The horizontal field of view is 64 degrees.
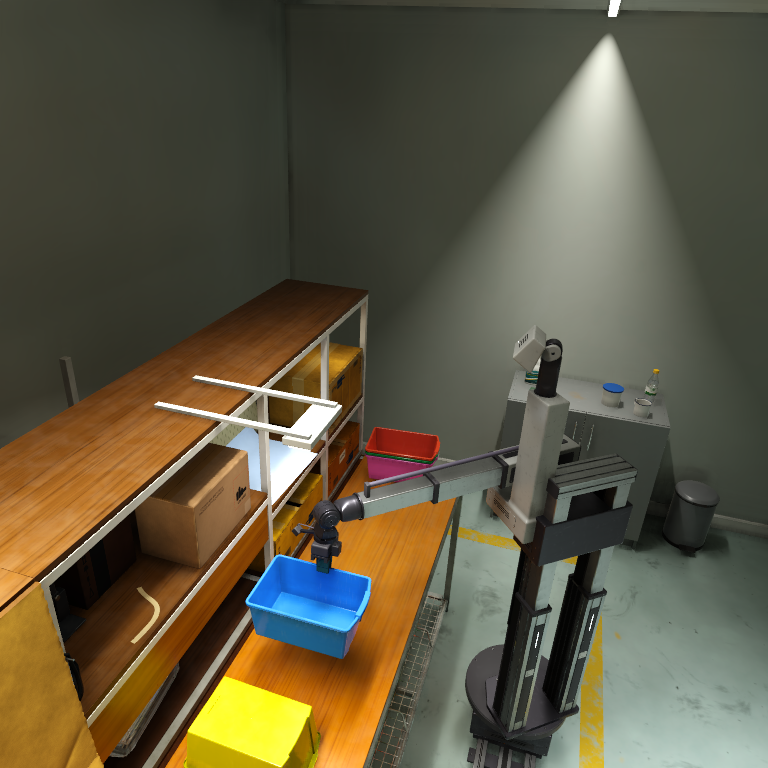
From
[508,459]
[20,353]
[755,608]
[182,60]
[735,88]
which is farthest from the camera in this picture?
[755,608]

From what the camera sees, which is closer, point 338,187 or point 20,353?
point 20,353

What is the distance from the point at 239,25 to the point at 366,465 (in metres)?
2.316

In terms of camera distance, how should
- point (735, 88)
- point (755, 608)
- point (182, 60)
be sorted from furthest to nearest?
point (755, 608)
point (735, 88)
point (182, 60)

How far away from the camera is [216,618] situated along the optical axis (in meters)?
2.040

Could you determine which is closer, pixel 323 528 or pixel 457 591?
pixel 323 528

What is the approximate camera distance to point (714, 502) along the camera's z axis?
3664 mm

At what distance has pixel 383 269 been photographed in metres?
3.996

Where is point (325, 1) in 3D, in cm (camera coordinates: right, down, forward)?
(-31.8, -207.7, 333.2)

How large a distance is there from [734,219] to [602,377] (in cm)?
113.3

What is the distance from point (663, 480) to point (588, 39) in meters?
2.666

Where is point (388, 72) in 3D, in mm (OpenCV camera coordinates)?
(26, -1777, 3501)

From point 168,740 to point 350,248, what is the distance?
300.8 cm

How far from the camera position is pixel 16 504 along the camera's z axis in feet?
4.138

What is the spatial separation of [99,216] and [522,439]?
1.837m

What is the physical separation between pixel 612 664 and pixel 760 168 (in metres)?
2.623

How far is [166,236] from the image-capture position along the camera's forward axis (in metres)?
2.850

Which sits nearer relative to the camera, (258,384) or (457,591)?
(258,384)

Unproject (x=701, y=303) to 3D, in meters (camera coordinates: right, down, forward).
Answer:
(1.814, -0.460, 3.506)

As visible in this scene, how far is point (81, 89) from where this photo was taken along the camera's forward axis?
7.327ft

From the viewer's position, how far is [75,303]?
93.82 inches

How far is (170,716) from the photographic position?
1.721 metres

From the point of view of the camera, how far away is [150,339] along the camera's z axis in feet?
9.407
